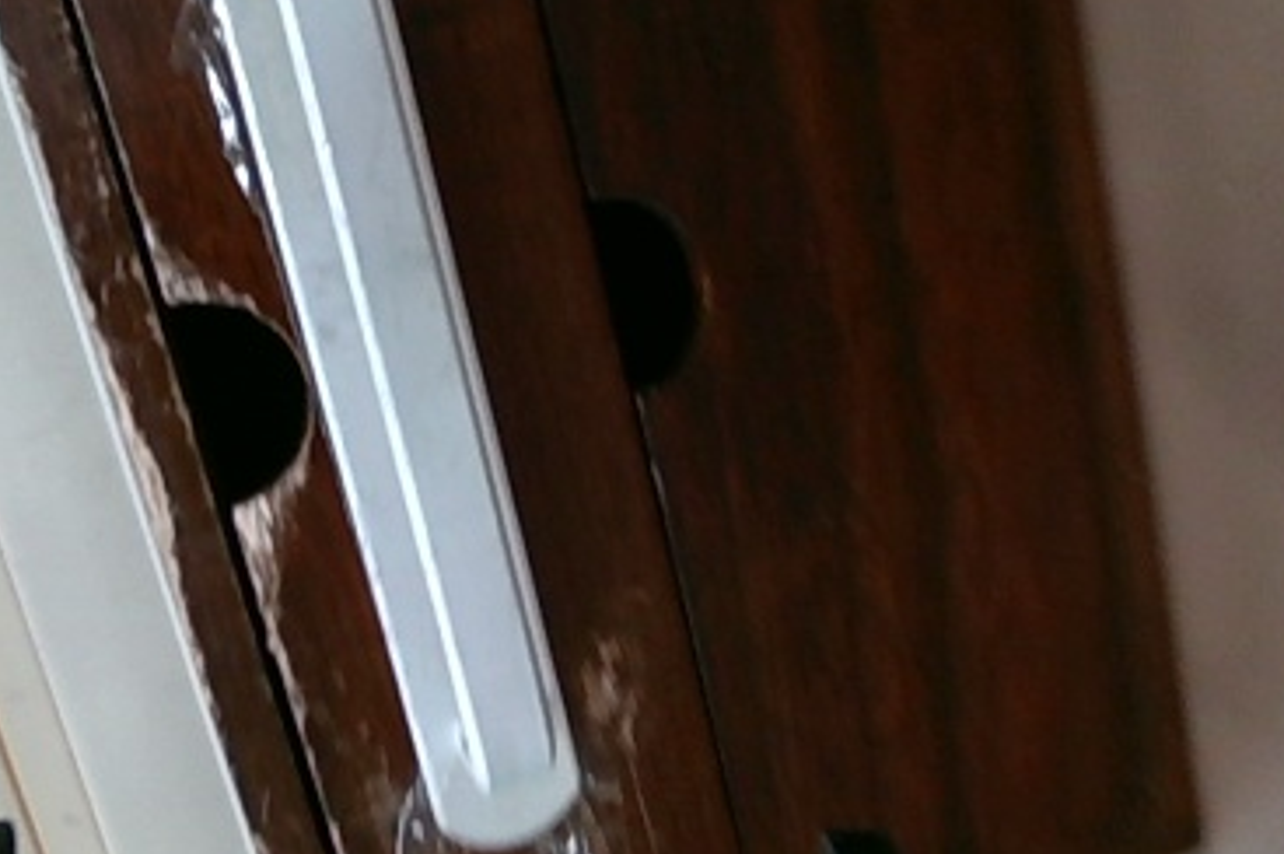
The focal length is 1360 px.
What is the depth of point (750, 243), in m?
0.27
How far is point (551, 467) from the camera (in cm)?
26.7
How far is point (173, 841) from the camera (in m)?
0.27
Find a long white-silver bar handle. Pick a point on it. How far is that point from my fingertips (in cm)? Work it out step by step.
Where the fingertips would meet: pixel (406, 779), depth ≈ 16.3 cm
Long white-silver bar handle: pixel (376, 292), depth ≈ 24.0 cm
Forward = object depth - fingertip depth = 24.0 - 16.3 = 7.7 cm
Right of the fingertips ≈ -1.1 cm
Down from the fingertips ≈ -6.2 cm
Distance = sqrt(forward^2 + right^2 + down^2) = sqrt(7.7^2 + (-1.1)^2 + (-6.2)^2) = 9.9 cm
